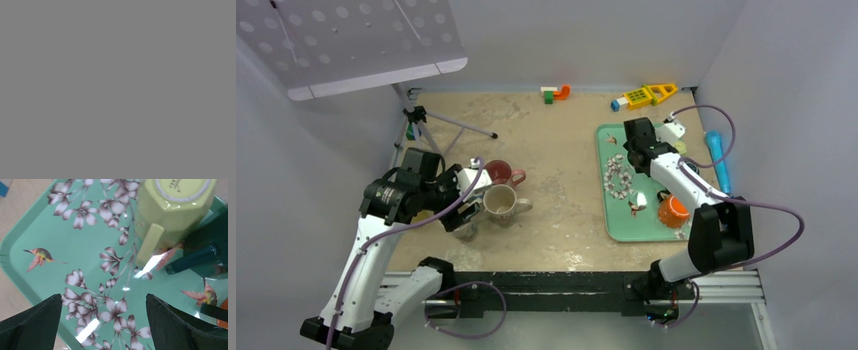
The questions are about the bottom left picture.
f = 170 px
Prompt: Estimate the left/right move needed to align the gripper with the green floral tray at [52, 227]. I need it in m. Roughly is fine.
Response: left 0.09 meters

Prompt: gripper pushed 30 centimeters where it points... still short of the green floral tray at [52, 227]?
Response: nope

